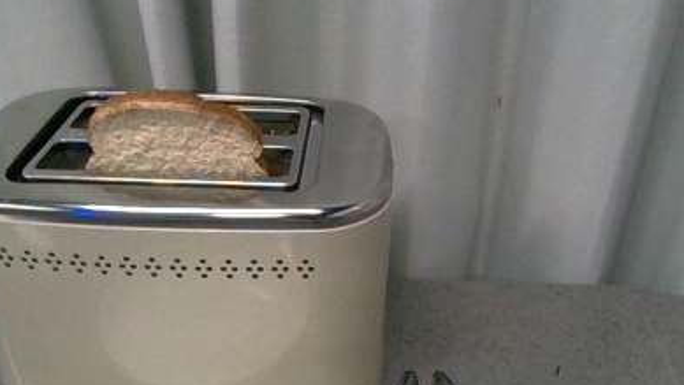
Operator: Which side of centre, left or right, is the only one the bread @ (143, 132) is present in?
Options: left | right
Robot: left
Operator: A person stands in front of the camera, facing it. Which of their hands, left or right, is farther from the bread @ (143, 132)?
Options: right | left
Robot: left
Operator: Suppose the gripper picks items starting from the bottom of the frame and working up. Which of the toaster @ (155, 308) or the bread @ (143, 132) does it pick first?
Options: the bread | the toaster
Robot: the toaster
